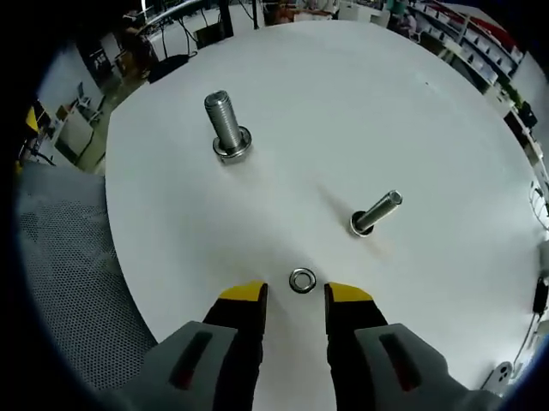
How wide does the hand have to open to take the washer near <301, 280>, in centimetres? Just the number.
2.0

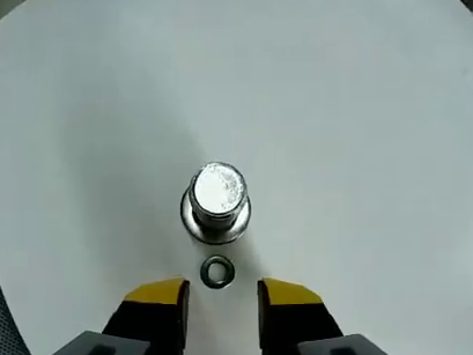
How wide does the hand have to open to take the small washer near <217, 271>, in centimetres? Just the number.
1.9

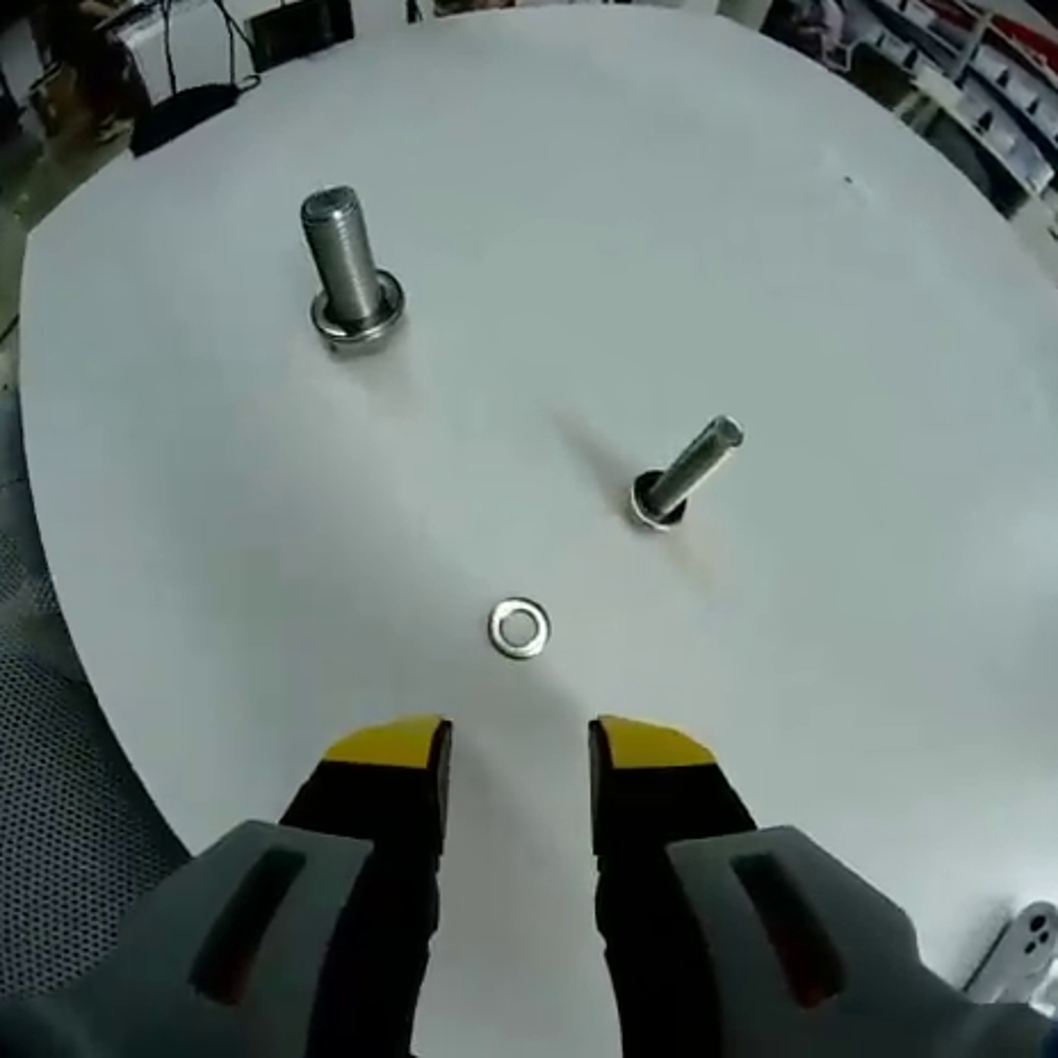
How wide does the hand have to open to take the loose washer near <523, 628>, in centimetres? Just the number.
1.9

